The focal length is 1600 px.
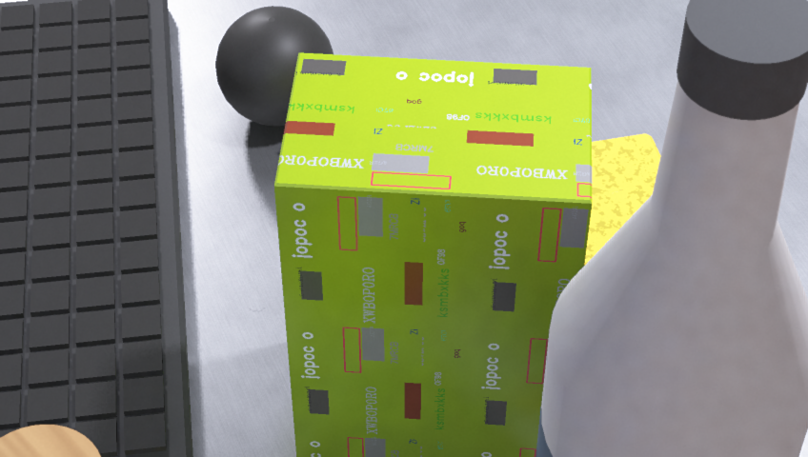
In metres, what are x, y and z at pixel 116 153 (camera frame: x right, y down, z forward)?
(-0.133, -0.035, 0.741)

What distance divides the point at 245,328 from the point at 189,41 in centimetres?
19.4

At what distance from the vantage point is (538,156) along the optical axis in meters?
0.533

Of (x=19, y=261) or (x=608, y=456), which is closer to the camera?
(x=608, y=456)

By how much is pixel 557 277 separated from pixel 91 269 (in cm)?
23.4

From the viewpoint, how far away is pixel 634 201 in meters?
0.705

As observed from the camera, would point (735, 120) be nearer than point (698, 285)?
Yes

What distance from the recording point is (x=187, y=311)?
0.694 meters

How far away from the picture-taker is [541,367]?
583 mm

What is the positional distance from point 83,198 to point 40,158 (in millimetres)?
37

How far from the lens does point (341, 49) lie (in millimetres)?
813

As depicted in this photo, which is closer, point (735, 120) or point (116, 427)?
point (735, 120)

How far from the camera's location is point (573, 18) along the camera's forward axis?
2.724 ft

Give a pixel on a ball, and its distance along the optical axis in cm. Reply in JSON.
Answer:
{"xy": [266, 60], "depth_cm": 73.3}

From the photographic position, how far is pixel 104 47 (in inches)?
31.03

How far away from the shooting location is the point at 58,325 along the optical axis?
66.7cm

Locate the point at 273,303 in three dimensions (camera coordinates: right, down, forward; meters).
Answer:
(-0.057, 0.033, 0.698)

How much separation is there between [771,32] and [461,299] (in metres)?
0.222
